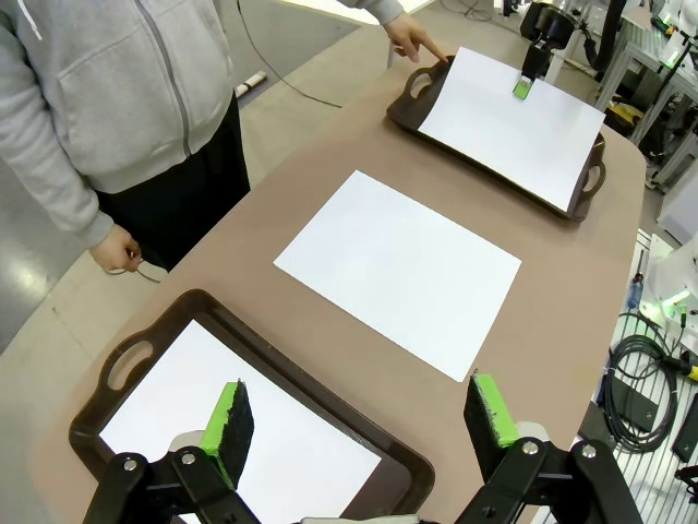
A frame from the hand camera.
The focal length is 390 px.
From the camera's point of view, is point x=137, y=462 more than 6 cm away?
yes
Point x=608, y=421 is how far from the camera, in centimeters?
59.9 cm
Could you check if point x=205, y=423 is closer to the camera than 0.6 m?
yes
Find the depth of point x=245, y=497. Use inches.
16.0 in
